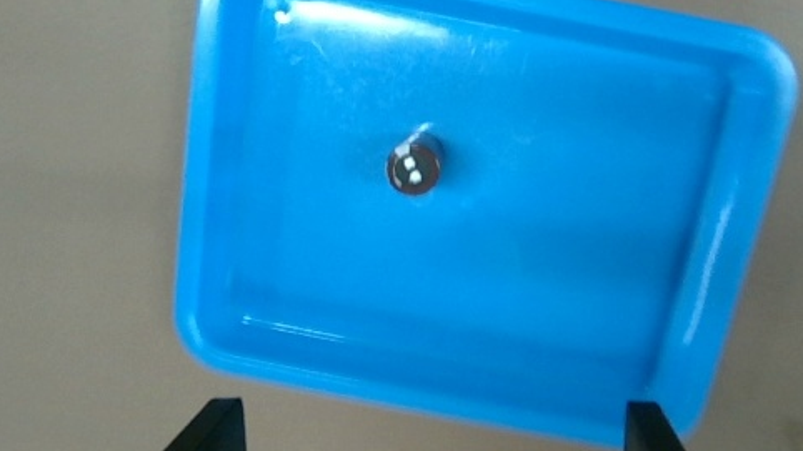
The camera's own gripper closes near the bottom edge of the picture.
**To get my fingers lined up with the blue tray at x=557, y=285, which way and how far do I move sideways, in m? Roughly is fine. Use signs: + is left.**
-0.06

